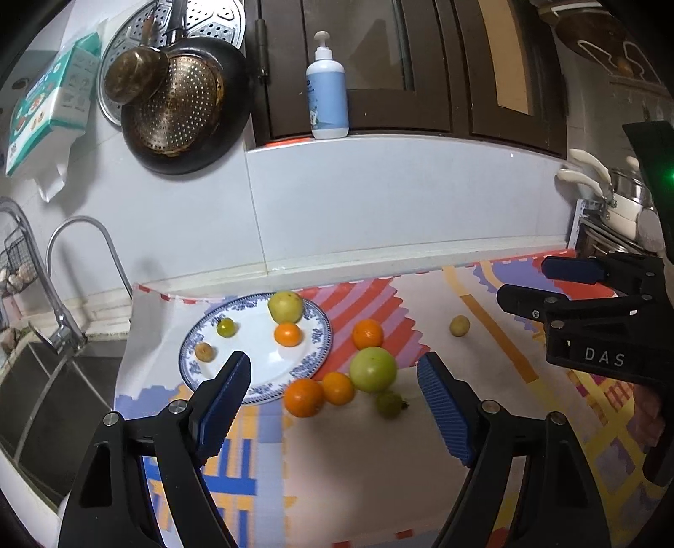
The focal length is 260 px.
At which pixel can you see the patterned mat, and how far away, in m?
(379,463), 0.189 m

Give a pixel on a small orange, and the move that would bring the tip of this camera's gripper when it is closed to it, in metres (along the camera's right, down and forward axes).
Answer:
[287, 334], offset (-0.058, 0.026, 0.189)

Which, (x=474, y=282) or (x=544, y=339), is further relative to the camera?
(x=474, y=282)

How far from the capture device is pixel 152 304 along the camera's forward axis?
355 mm

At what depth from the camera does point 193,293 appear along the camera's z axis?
422 millimetres

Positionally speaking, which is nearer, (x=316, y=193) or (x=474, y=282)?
(x=316, y=193)

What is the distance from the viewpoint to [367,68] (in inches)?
13.38

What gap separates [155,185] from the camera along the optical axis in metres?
0.33

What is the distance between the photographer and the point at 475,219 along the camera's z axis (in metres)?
0.42

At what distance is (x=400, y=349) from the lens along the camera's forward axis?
0.31 meters

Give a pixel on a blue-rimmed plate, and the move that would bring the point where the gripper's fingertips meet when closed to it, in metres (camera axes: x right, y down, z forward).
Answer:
[311,358], offset (-0.026, 0.051, 0.168)

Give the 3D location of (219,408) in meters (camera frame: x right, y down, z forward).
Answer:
(-0.039, 0.041, 0.075)

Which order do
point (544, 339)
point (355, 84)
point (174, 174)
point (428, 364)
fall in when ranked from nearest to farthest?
point (428, 364)
point (544, 339)
point (174, 174)
point (355, 84)

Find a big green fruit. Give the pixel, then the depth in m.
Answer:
(373, 370), 0.239 m

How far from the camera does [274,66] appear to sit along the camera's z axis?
31.1 cm

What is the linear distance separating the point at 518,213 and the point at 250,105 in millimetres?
530

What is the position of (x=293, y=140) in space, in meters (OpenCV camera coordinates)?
(-0.064, -0.231, 0.362)

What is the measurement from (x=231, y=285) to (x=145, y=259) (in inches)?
7.26

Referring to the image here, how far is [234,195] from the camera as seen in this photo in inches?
14.24

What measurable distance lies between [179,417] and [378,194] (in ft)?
1.28

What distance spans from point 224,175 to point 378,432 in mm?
392
